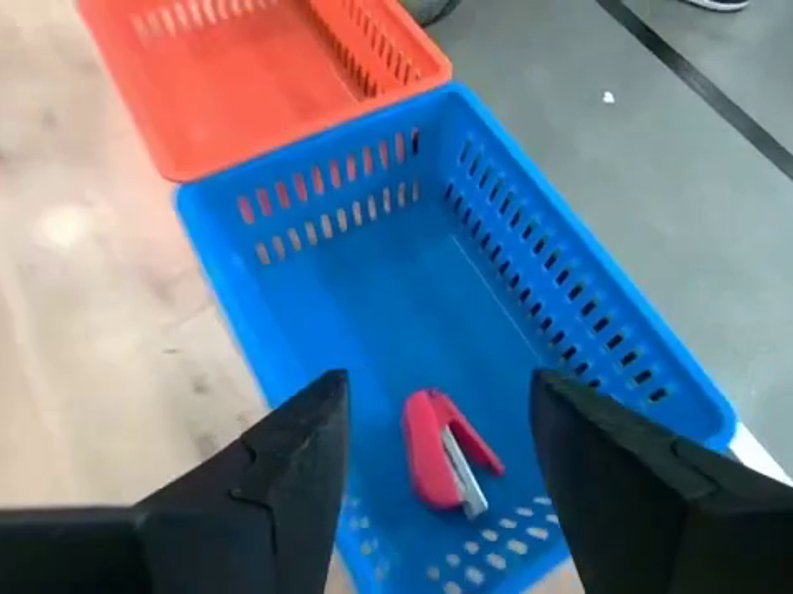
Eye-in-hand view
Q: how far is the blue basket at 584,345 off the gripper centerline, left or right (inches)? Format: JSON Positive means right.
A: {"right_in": 2.2}
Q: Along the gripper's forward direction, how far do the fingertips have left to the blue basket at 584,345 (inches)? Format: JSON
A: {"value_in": 3.0}
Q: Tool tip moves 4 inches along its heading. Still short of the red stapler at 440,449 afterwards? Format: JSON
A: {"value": false}
